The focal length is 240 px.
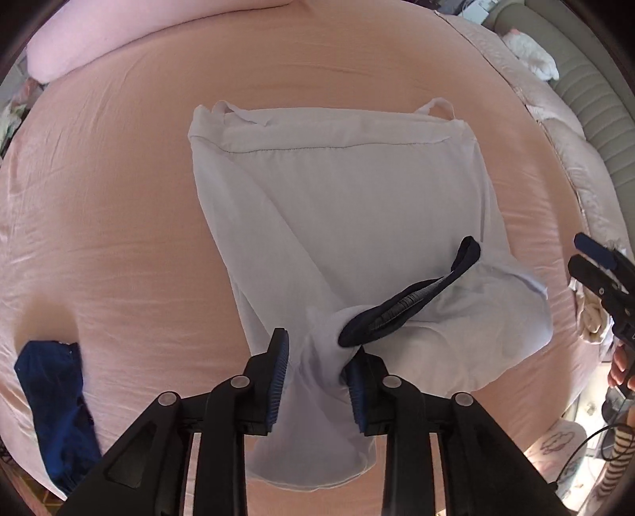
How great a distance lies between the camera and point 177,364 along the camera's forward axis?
177mm

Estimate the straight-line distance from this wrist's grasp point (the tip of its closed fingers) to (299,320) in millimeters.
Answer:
59

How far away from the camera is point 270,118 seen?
234mm

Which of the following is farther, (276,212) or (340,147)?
(340,147)

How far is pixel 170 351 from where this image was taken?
7.01 inches

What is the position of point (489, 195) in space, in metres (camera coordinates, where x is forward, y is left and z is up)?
(0.240, -0.222, 0.097)

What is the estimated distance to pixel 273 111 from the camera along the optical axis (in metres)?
0.238

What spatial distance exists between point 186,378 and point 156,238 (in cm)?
13.1

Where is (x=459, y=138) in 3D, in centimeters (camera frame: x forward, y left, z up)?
(25.6, -20.1, 18.4)

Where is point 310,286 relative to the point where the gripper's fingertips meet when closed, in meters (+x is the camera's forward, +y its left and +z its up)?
(0.066, 0.002, 0.023)

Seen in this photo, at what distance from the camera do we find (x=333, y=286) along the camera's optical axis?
7.97 inches

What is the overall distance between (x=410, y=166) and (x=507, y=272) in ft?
0.529

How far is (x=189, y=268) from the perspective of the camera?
0.639ft

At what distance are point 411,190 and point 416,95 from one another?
0.645 ft

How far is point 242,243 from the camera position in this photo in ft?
0.638

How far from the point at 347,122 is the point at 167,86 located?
10.92 inches

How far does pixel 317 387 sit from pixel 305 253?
11.8cm

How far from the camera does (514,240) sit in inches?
9.79

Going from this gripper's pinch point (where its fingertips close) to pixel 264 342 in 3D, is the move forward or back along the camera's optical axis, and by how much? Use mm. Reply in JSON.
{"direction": "forward", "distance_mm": 53}

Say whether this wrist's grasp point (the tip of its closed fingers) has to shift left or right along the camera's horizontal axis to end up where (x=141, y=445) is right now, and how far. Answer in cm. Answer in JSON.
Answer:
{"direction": "left", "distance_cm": 5.0}

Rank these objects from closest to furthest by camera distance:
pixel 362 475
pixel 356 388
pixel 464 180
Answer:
pixel 356 388
pixel 362 475
pixel 464 180

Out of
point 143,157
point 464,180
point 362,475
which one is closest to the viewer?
point 362,475

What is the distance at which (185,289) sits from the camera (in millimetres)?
191

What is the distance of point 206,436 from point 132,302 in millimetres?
193

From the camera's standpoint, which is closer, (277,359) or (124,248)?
(277,359)

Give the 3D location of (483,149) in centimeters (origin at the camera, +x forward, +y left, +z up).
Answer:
(27.6, -26.4, 18.9)

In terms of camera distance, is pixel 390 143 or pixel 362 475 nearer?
pixel 362 475
